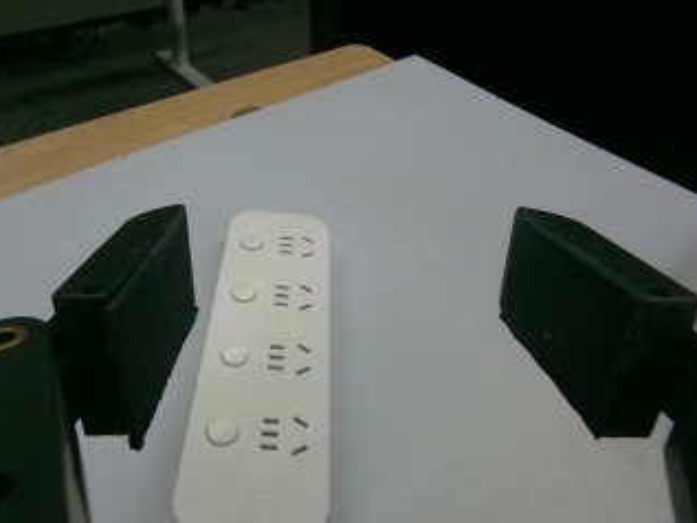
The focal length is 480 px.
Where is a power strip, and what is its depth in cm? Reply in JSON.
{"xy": [253, 471], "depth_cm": 21.4}
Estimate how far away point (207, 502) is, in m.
0.203
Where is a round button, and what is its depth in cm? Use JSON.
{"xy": [223, 427], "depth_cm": 22.4}
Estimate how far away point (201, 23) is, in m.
2.405
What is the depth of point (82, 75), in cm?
194.9
